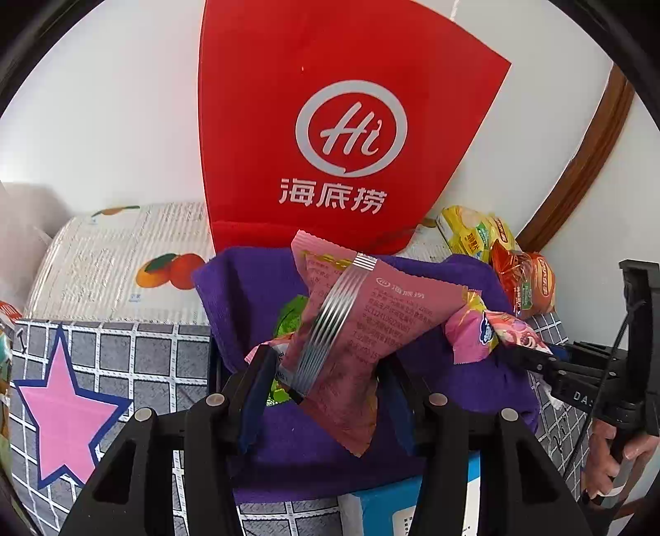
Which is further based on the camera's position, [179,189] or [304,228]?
[179,189]

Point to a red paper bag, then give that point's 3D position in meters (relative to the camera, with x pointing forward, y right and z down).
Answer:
(351,124), at (0.155, 0.018, -0.116)

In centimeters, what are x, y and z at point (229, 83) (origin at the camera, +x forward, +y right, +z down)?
(11.5, -6.2, -13.0)

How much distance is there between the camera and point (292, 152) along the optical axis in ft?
0.563

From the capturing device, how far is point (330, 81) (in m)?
0.125

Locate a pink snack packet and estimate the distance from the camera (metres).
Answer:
(355, 326), 0.091 metres

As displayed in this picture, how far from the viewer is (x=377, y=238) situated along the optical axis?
10.53 inches

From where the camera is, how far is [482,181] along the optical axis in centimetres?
36.3

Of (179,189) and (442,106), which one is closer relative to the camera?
(442,106)

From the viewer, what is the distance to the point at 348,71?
11.9cm

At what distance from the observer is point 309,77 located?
0.397ft

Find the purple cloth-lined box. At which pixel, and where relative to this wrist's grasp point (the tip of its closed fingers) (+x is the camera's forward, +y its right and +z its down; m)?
(239,289), offset (0.091, -0.078, -0.032)

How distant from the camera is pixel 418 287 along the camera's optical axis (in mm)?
93

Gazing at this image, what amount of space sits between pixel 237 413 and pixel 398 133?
0.201m

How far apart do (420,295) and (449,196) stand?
14.92 inches

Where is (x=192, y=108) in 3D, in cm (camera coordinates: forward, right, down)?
(20.1, -14.8, -19.8)

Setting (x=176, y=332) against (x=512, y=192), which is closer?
(x=176, y=332)

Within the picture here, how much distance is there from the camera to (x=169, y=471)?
53mm

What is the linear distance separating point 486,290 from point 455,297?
25.6cm

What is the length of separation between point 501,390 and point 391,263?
20.6 centimetres
